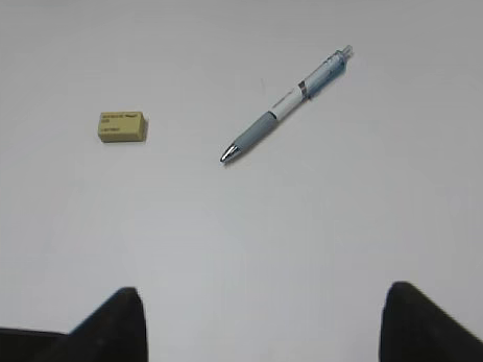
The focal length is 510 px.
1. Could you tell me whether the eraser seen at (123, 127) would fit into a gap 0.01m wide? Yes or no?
No.
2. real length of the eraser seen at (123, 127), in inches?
1.4in.
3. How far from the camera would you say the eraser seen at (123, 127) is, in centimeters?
38.5cm.
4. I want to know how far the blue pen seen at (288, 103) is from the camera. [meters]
0.389m.
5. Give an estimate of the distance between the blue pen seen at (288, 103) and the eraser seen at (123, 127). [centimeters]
12.5cm.
